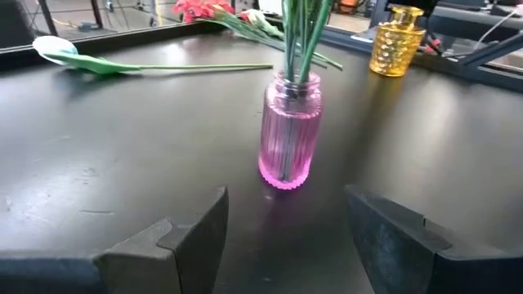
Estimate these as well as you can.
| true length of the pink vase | 82 mm |
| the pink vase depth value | 184 mm |
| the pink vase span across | 43 mm |
